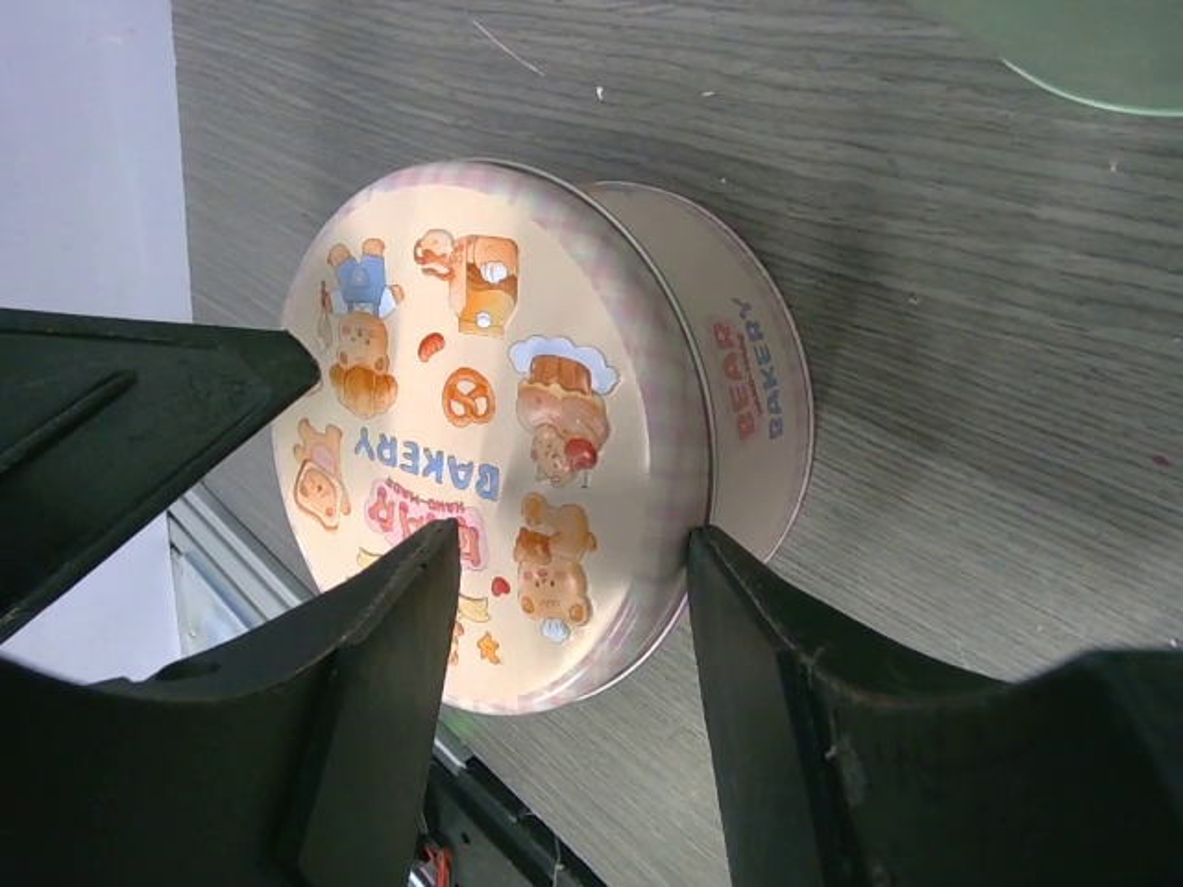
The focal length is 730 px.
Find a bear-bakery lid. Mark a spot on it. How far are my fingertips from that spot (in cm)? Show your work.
Where the fingertips would meet: pixel (571, 539), depth ≈ 14.9 cm
Bear-bakery lid: pixel (511, 392), depth ≈ 15.2 cm
Ahead = object depth − fingertip depth = 15.2 − 14.9 = 0.3 cm
Right of the fingertips ≈ -1.3 cm
Down from the fingertips ≈ -3.0 cm
Distance = √(ahead² + right² + down²) = √(0.3² + (-1.3)² + (-3.0)²) = 3.3 cm
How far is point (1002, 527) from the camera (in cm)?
16.3
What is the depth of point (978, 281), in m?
0.15
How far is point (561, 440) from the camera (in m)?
0.15
